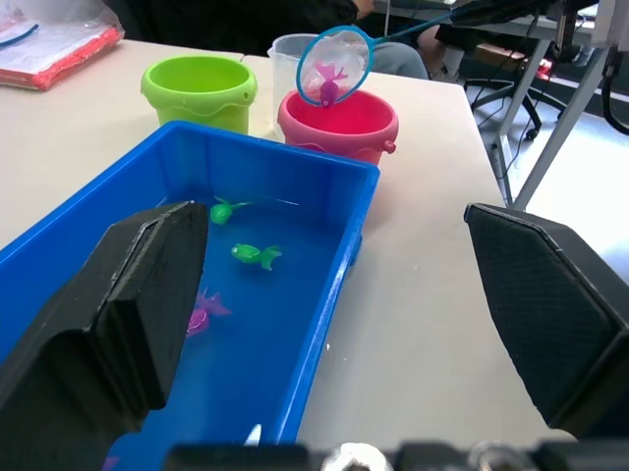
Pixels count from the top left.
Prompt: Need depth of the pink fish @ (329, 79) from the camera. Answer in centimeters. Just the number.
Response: 35.5

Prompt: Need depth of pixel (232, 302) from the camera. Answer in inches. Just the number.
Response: 10.5

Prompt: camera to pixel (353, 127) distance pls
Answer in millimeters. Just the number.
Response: 386

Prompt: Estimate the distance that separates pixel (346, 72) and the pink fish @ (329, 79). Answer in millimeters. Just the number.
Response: 17

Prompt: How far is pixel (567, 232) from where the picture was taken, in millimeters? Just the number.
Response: 72

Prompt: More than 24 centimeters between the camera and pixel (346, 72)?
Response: Yes.

